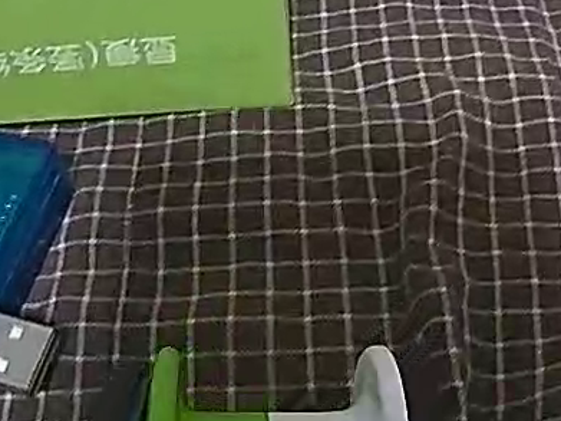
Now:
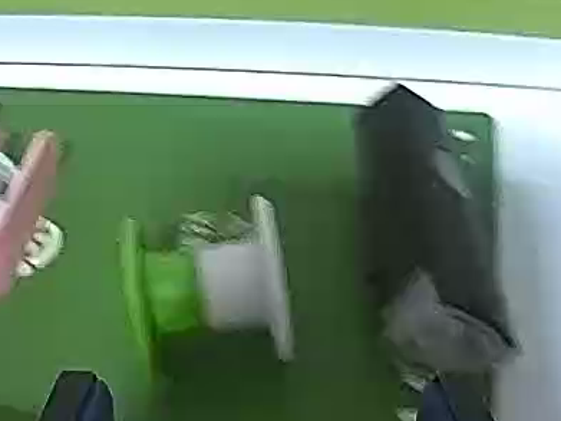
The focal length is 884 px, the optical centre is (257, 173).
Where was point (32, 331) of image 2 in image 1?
out of view
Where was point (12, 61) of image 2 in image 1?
out of view
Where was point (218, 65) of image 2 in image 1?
out of view
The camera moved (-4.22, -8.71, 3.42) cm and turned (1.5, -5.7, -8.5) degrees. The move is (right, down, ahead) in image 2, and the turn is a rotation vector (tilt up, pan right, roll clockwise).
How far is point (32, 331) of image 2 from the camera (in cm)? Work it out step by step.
Same point in image 1: out of view, so can't triangulate
Depth ≈ 19.5 cm
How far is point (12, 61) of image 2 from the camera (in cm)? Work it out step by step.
Same point in image 1: out of view, so can't triangulate
Depth ≈ 26.6 cm
